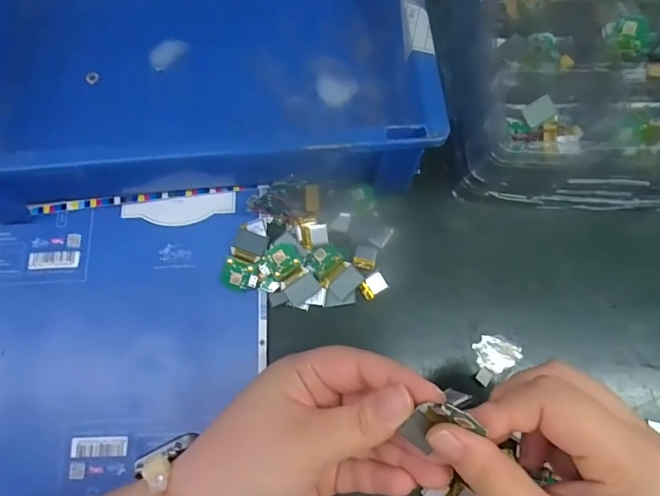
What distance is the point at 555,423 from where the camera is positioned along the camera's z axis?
18.1 centimetres

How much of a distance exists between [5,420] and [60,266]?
9.8cm

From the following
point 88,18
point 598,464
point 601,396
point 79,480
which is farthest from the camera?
point 88,18

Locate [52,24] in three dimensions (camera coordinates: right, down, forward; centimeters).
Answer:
(-21.4, -17.2, 36.3)

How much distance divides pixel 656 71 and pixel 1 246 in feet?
1.446

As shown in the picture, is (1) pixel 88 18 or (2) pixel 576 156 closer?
(2) pixel 576 156

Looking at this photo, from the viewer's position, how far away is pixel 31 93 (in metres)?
0.326

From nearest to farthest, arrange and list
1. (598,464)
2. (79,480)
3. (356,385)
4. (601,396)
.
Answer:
1. (598,464)
2. (601,396)
3. (356,385)
4. (79,480)

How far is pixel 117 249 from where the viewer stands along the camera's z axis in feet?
1.019

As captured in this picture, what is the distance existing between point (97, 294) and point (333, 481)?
18.8 cm

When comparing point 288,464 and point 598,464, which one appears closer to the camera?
point 598,464

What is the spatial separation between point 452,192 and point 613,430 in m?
0.187

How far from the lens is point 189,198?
0.321 meters

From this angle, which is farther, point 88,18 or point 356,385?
point 88,18

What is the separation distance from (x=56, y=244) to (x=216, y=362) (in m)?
0.135

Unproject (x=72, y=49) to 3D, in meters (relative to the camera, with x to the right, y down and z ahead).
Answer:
(-0.191, -0.148, 0.350)

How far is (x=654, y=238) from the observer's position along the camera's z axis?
12.70 inches

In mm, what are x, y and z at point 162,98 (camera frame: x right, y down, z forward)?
(-115, -102, 322)

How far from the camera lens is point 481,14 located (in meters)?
0.298

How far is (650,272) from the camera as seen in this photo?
319 mm

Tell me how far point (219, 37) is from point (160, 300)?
203 mm

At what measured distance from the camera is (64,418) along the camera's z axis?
0.286 metres

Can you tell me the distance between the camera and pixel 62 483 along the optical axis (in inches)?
10.82
